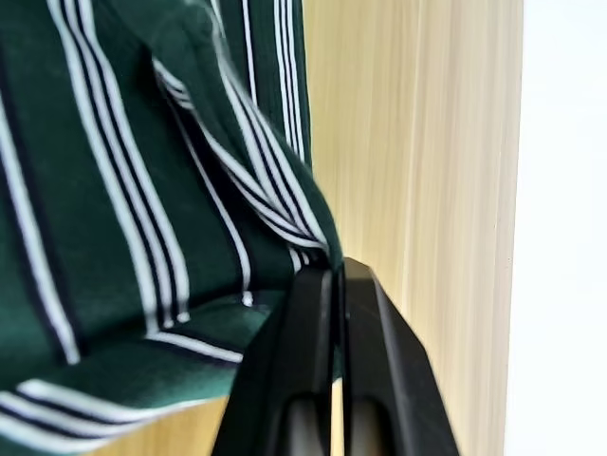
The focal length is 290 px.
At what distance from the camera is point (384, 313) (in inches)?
2.72

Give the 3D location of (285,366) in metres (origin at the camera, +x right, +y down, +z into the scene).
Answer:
(-0.005, 0.026, 0.060)

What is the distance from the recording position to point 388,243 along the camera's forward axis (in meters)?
0.247

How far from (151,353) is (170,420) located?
32 millimetres

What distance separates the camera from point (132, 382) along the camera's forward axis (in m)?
0.099

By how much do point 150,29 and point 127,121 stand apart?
0.035 m

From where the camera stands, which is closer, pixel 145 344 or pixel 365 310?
pixel 365 310

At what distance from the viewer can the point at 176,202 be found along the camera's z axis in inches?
4.51

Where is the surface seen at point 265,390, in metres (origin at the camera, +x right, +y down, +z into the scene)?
(-0.009, 0.030, 0.058)

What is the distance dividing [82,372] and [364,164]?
0.198 m

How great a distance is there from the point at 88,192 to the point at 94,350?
5.2 centimetres

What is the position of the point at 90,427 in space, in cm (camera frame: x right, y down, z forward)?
(-7.2, 6.1, 9.4)

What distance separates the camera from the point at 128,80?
4.10 inches

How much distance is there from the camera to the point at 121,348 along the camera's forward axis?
101 mm

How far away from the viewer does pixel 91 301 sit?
0.311 feet

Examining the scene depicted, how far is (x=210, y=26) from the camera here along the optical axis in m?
0.119

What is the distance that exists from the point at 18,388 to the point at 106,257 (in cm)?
4.4

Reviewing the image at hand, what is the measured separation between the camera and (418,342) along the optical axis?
0.065 metres

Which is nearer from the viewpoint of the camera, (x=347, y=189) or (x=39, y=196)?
(x=39, y=196)

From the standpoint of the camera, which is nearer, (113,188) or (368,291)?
(368,291)

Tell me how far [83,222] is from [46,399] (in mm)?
55

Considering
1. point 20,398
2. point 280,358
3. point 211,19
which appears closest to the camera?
point 280,358

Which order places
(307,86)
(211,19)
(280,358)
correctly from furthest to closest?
1. (307,86)
2. (211,19)
3. (280,358)
